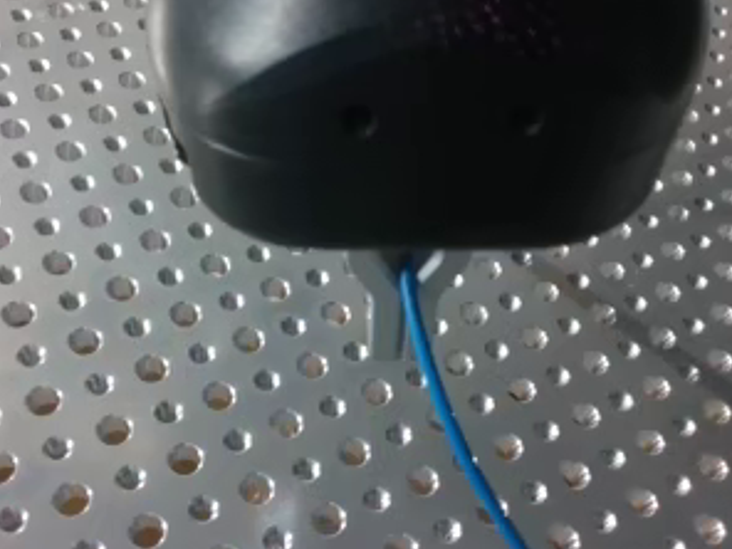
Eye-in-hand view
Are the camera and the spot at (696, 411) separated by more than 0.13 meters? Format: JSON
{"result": true}
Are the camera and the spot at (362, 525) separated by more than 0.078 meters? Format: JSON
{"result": true}
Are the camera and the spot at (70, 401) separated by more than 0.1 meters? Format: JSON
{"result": true}
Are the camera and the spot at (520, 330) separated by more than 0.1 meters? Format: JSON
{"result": true}
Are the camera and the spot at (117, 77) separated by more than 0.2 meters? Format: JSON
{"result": true}
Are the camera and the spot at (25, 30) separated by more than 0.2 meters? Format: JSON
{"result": true}
